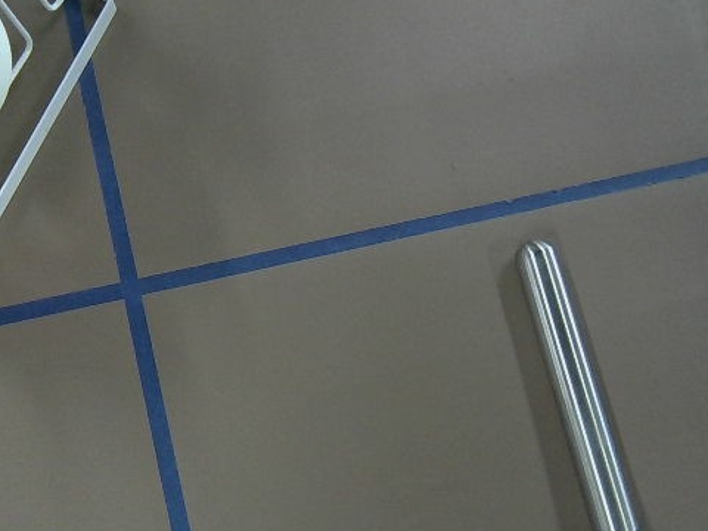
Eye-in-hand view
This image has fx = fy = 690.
Q1. Given the point at (x=59, y=226) and the point at (x=555, y=18), return the one closer to the camera.
A1. the point at (x=59, y=226)

Q2. Depth of the point at (x=469, y=310) from the viewer?
A2. 41 cm

Q3. So how far away from us is the point at (x=334, y=207) in this picture?
A3. 41 cm

Q4. distance from camera to the point at (x=328, y=182)?
A4. 42 cm

Q5. distance from the point at (x=334, y=207) to the point at (x=247, y=469)?
A5. 16 cm

